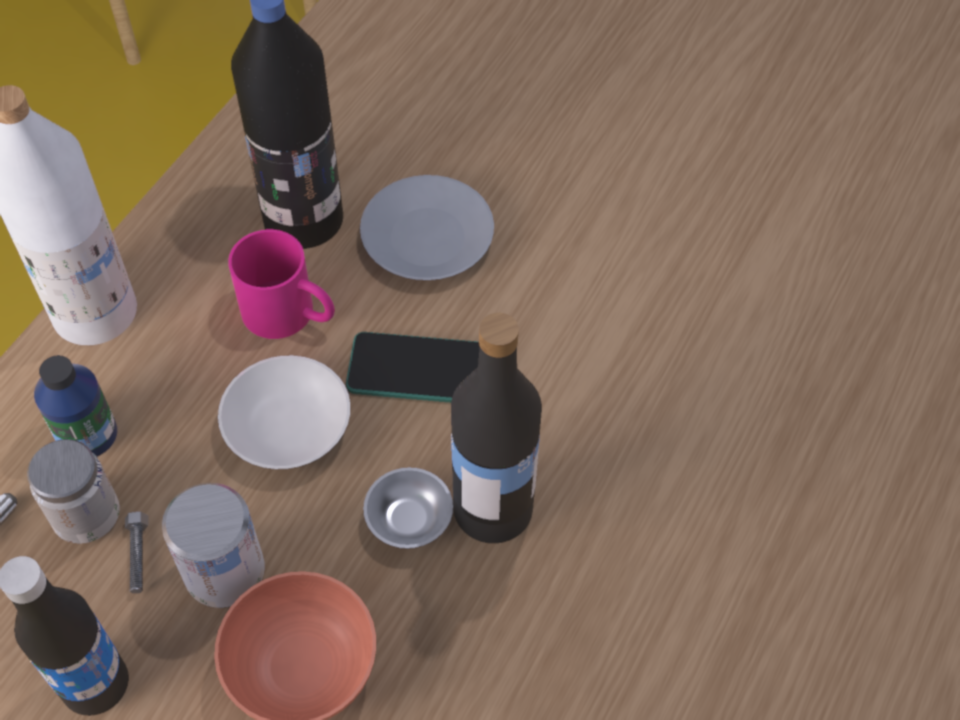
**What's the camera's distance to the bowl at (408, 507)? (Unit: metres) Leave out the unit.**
1.251

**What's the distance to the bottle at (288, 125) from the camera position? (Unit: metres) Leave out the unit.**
1.263

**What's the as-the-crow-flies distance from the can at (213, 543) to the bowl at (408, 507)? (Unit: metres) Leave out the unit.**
0.209

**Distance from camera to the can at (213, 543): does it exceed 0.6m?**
Yes

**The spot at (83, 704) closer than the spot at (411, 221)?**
Yes

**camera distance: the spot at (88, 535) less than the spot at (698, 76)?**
Yes

